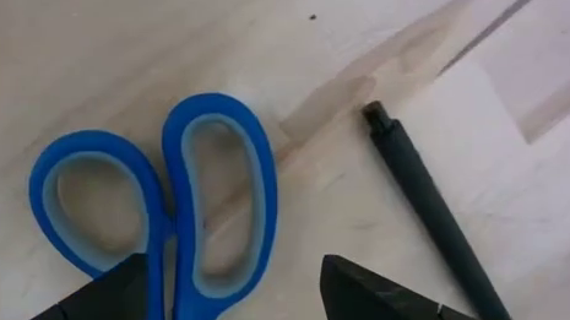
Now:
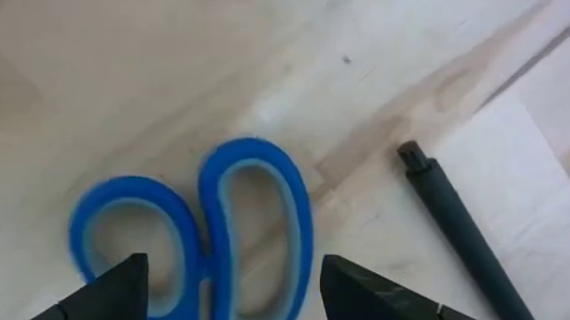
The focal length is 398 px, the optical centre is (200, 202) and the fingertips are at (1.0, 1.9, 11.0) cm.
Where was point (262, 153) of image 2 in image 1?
[226, 109]
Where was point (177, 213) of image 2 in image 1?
[139, 169]
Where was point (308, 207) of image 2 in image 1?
[273, 167]
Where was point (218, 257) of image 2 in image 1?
[182, 216]
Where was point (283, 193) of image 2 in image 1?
[248, 151]
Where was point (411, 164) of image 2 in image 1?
[375, 125]
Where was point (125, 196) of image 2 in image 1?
[87, 151]
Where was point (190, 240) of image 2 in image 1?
[153, 198]
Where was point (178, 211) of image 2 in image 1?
[141, 167]
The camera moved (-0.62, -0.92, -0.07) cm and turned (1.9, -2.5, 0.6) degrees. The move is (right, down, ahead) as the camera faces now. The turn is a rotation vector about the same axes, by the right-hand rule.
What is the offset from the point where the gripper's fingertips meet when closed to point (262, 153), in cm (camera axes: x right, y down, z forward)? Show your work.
In image 1: (226, 109)
Lens distortion: small
With the camera's turn undone = (226, 109) rotated by (-1.9, 2.5, -0.6) degrees = (242, 122)
Disparity in y = 122 − 153 = -31 px
Pixels from centre = 122 − 202 = -80 px
Depth = (focal length × move down − pixels from centre × move ahead) / disparity = (398 × (-0.92) − (-80) × (-0.07)) / (-31) = (-366.16 − 5.6) / (-31) = -371.76 / (-31) = 12.0 cm
Right of the camera = (x − centre x) × depth / focal length = (262 − 200) × 12.0 / 398 = 1.9 cm
Down from the camera = (y − centre y) × depth / focal length = (153 − 202) × 12.0 / 398 = -1.5 cm
From the fingertips = (right, down, depth) − fingertips = (1.9, -1.5, 12.0) − (1.0, 1.9, 11.0) = (0.9, -3.4, 1.0) cm
Between the fingers? no
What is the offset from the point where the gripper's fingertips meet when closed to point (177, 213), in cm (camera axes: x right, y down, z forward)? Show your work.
In image 1: (139, 169)
Lens distortion: small
With the camera's turn undone = (139, 169) rotated by (-1.9, 2.5, -0.6) degrees = (157, 183)
Disparity in y = 183 − 213 = -30 px
Pixels from centre = 183 − 202 = -19 px
Depth = (focal length × move down − pixels from centre × move ahead) / disparity = (398 × (-0.92) − (-19) × (-0.07)) / (-30) = (-366.16 − 1.33) / (-30) = -367.49 / (-30) = 12.2 cm
Right of the camera = (x − centre x) × depth / focal length = (177 − 200) × 12.2 / 398 = -0.7 cm
Down from the camera = (y − centre y) × depth / focal length = (213 − 202) × 12.2 / 398 = 0.3 cm
From the fingertips = (right, down, depth) − fingertips = (-0.7, 0.3, 12.2) − (1.0, 1.9, 11.0) = (-1.7, -1.6, 1.2) cm
Between the fingers? no
